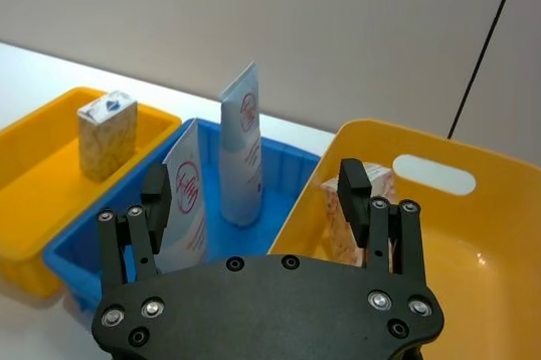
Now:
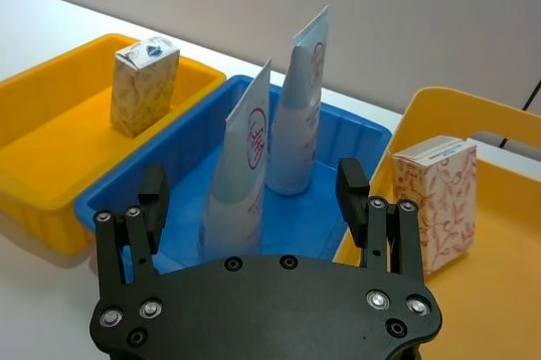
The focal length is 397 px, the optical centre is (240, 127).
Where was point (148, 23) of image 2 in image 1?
[114, 68]
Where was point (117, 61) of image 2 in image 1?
[80, 118]
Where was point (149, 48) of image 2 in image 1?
[108, 103]
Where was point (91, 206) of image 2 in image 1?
[57, 253]
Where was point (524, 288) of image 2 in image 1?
[447, 290]
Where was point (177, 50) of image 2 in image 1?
[134, 102]
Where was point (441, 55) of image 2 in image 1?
[376, 84]
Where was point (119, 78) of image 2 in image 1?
[83, 132]
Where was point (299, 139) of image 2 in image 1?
[241, 176]
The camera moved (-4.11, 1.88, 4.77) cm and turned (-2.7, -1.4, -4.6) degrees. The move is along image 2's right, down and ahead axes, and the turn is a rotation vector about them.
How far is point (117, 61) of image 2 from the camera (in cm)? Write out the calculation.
Match in image 1: (80, 118)
Lens distortion: small
With the camera's turn undone = (80, 118) rotated by (2.7, 1.4, 4.6) degrees = (93, 87)
Shift in y = 87 - 61 = 26 px
Pixels from centre = 87 - 127 = -40 px
Depth = (focal length * move down - pixels from centre * move ahead) / shift = (397 * 1.88 - (-40) * 4.77) / 26 = (746.36 - (-190.8)) / 26 = 937.16 / 26 = 36.0 cm
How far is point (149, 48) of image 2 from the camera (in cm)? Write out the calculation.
Match in image 1: (108, 103)
Lens distortion: small
With the camera's turn undone = (108, 103) rotated by (2.7, 1.4, 4.6) degrees = (121, 74)
Shift in x = 121 - 149 = -28 px
Pixels from centre = 121 - 240 = -119 px
Depth = (focal length * move right - pixels from centre * move ahead) / shift = (397 * (-4.11) - (-119) * 4.77) / (-28) = (-1631.67 - (-567.63)) / (-28) = -1064.04 / (-28) = 38.0 cm
